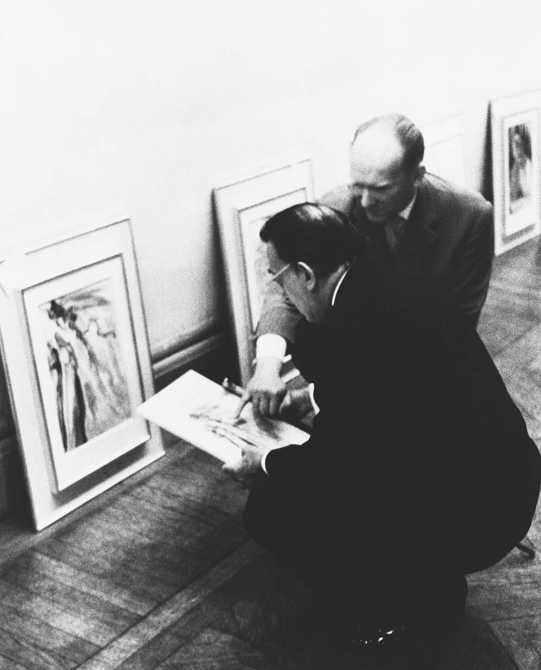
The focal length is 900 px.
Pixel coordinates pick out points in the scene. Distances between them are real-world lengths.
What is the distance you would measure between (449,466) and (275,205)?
182 cm

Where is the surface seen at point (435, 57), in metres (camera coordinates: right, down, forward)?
(0.84, -1.41, 4.55)

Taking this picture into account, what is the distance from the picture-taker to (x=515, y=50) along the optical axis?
5.20 metres

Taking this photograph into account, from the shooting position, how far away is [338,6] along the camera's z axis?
3.83 m

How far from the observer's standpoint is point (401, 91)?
4.34m

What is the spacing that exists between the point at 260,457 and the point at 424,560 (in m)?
0.49

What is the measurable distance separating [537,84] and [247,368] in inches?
118

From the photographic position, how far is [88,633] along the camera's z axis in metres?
2.47

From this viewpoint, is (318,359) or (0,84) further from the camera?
(0,84)

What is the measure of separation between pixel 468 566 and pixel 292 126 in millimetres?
2145

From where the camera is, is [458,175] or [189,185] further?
[458,175]

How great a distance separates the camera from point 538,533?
283cm

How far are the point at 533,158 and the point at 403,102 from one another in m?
1.41

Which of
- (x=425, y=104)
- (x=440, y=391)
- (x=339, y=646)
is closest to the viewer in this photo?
(x=440, y=391)

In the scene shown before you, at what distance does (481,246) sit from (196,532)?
4.39 feet

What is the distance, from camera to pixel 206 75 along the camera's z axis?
3279 millimetres

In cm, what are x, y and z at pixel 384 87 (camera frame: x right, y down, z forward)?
(54, -117, 423)

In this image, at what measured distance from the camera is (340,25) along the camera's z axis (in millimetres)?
3869

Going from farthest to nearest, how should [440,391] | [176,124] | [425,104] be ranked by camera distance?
[425,104] > [176,124] > [440,391]

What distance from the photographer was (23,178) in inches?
108

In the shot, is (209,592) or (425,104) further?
(425,104)

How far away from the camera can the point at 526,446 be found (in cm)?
219

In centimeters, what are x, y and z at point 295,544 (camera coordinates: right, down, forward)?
(6, 54, 231)
